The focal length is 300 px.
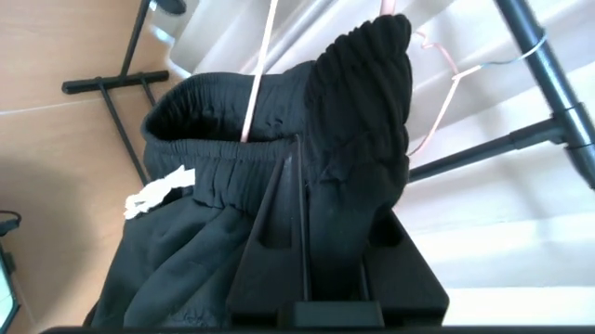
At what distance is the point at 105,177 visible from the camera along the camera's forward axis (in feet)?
3.392

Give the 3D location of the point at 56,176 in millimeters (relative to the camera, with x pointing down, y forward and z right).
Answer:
(26, 955, -770)

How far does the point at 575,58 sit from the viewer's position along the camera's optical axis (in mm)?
434

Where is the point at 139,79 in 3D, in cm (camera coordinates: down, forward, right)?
(-35.8, 119.2, -62.1)

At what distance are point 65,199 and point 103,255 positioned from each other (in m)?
0.216

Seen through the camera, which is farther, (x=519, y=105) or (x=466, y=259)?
(x=466, y=259)

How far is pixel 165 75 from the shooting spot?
126.8 centimetres

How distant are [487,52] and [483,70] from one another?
0.032 metres

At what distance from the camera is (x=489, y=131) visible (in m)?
0.570

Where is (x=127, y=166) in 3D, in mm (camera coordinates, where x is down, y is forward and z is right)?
(-7, 1087, -610)

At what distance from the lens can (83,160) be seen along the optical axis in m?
1.010

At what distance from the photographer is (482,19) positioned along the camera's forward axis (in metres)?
0.500

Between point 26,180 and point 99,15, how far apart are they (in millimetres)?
702

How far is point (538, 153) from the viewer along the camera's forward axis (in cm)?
52.6

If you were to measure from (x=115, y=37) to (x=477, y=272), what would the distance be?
147.2 centimetres

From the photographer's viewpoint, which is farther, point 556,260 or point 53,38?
point 53,38

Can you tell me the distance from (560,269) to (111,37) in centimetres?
156.3

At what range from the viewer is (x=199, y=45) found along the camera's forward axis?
1171mm

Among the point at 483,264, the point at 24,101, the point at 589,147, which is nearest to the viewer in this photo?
the point at 589,147

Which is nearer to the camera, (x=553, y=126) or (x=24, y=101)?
(x=553, y=126)

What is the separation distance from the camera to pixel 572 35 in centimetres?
42.8

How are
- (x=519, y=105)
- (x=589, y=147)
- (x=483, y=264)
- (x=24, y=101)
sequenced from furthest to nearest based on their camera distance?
(x=24, y=101)
(x=483, y=264)
(x=519, y=105)
(x=589, y=147)

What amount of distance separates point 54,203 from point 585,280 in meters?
1.358
